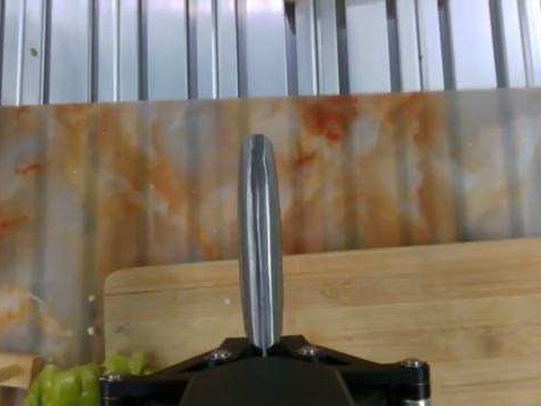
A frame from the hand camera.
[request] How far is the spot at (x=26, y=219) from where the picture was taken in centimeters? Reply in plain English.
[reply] It's 40.1 centimetres away.
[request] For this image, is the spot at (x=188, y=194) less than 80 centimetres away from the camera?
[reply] yes
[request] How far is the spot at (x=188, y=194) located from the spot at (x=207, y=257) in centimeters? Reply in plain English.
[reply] About 5.2 centimetres apart.
